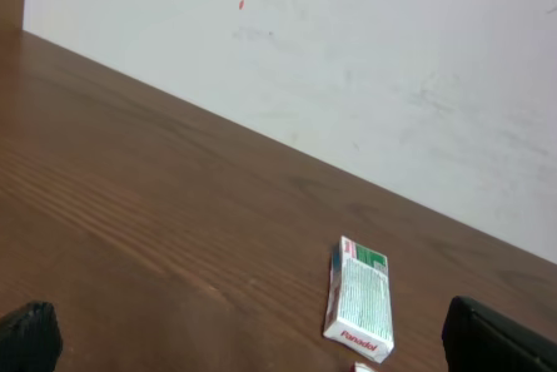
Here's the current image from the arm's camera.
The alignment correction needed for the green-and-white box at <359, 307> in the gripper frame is 9.6 cm right and 16.7 cm down.
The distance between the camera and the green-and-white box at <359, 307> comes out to 32.8 cm.
